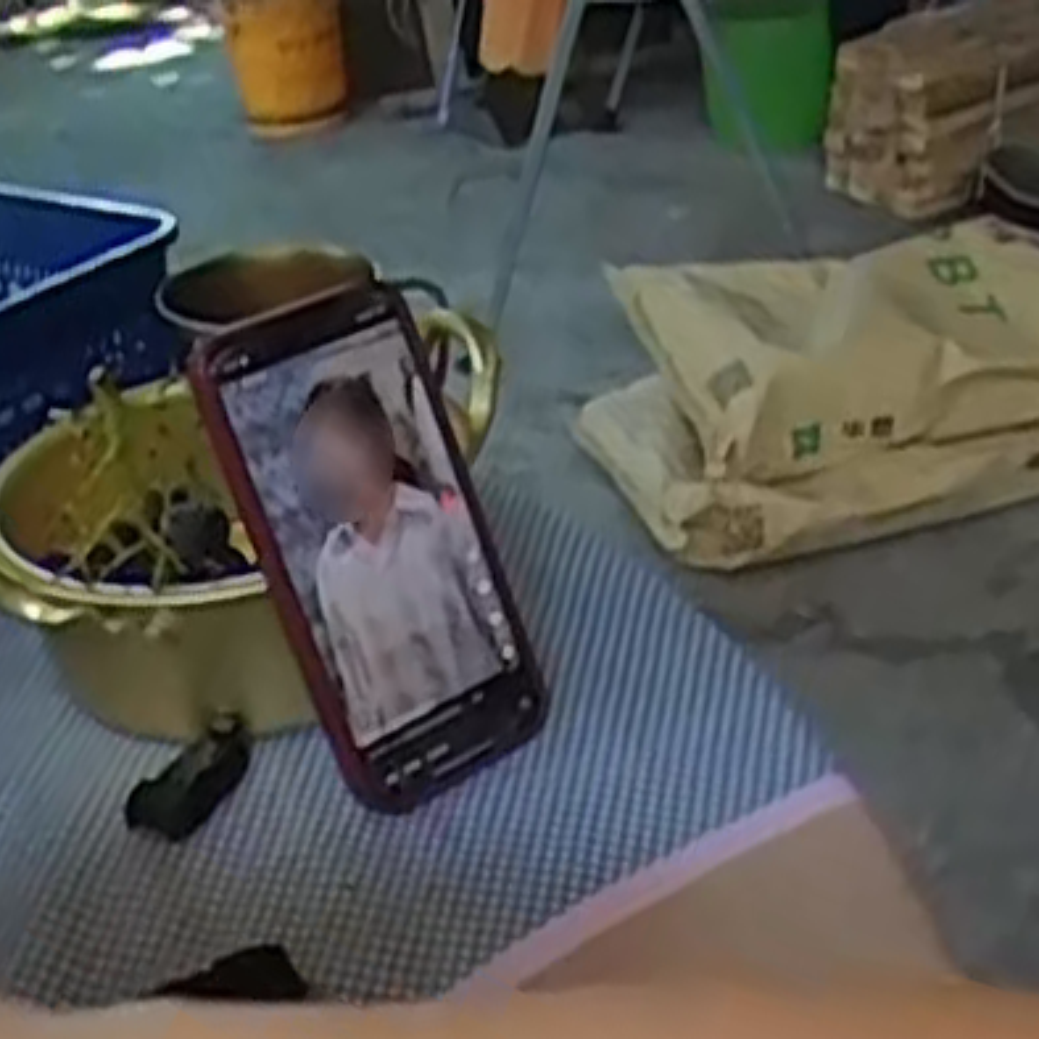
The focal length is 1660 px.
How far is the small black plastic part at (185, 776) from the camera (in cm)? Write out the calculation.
Opposite edges: (130, 829), (250, 731)
True size parallel to the image plane ≈ 5.0 cm
Size in the image = sqrt((250 - 130)^2 + (829 - 731)^2) = 155 px
Depth = focal length * true size / size in the image = 1660 * 5.0 / 155 = 53.5 cm
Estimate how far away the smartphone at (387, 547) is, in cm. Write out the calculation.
Opposite edges: (283, 308), (465, 780)
True size parallel to the image plane ≈ 16.1 cm
Size in the image = sqrt((465 - 283)^2 + (780 - 308)^2) = 506 px
Depth = focal length * true size / size in the image = 1660 * 16.1 / 506 = 52.8 cm
